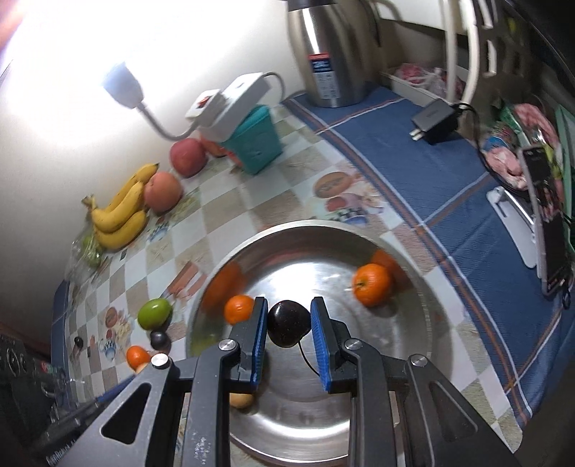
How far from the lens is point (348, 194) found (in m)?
0.26

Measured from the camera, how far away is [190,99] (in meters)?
0.34

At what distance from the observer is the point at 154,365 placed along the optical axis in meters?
0.06

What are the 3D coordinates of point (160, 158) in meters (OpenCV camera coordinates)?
(-0.279, -0.197, 0.401)

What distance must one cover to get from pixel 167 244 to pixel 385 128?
1.314 ft

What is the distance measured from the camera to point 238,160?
12.12 inches

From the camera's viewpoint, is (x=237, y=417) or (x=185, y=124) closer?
(x=237, y=417)

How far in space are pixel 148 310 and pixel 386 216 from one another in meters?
0.31

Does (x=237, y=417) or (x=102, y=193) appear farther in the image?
(x=102, y=193)

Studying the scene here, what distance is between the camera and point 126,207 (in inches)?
13.13

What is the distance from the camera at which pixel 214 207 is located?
1.050 ft

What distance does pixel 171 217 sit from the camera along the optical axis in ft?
1.15

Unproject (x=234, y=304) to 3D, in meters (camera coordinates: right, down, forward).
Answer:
(-0.051, 0.055, 0.205)

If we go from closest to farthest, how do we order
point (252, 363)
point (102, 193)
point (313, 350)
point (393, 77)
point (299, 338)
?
1. point (252, 363)
2. point (299, 338)
3. point (313, 350)
4. point (393, 77)
5. point (102, 193)

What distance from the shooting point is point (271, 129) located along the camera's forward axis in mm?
288

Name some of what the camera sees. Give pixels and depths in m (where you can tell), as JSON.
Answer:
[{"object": "bowl", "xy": [428, 298], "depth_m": 0.149}, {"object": "steel kettle", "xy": [331, 54]}, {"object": "dark plum", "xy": [288, 323], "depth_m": 0.114}, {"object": "teal box", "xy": [255, 138], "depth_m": 0.278}, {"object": "small tan fruit", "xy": [240, 400], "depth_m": 0.169}, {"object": "phone", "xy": [546, 216]}]

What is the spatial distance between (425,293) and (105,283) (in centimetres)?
53.7

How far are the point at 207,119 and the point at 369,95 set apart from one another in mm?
332
